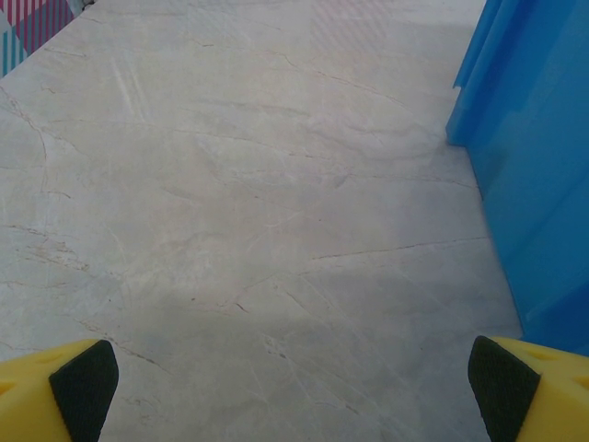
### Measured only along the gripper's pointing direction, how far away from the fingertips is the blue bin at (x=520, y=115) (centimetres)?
9.0 centimetres or so.

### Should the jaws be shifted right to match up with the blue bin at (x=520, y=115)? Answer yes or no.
yes

